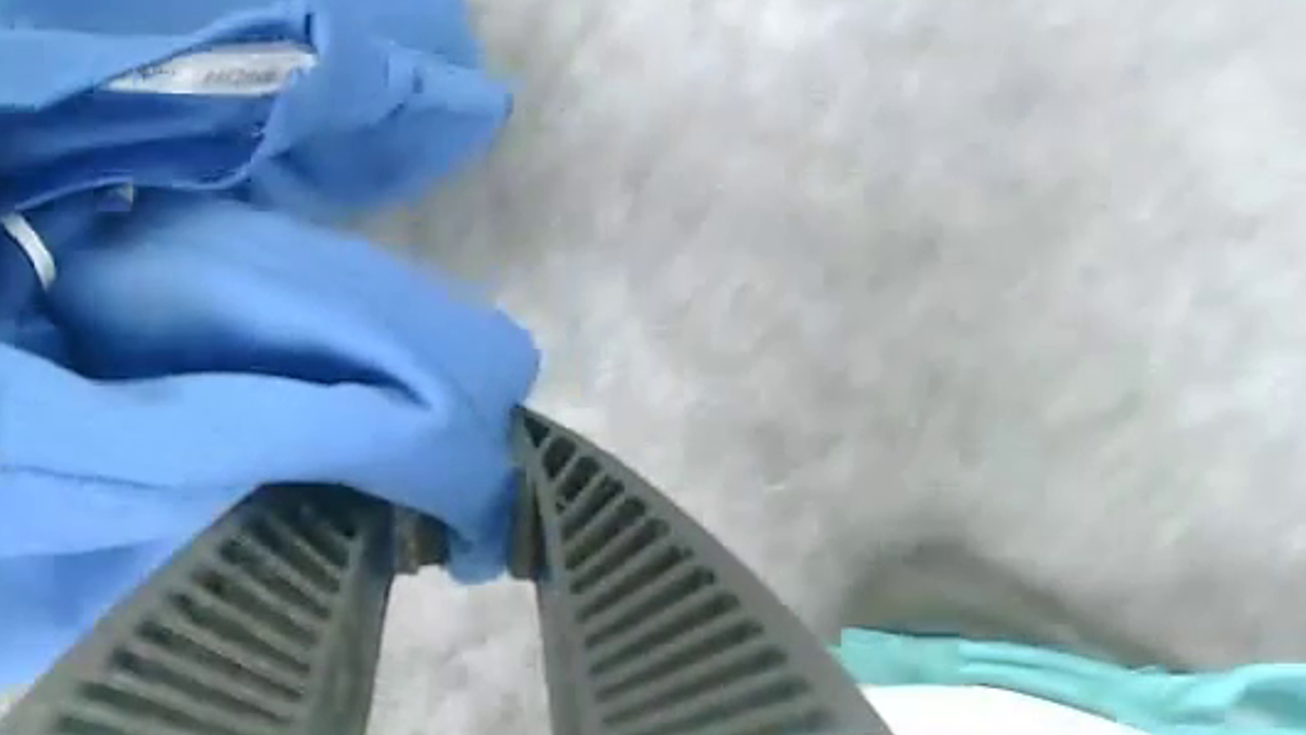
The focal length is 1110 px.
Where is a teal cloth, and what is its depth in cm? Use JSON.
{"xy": [1245, 716], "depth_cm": 26.0}
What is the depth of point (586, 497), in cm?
11.7
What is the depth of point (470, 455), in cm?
12.1
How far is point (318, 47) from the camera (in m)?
0.170
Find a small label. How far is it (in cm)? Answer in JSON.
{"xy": [227, 67], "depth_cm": 16.3}
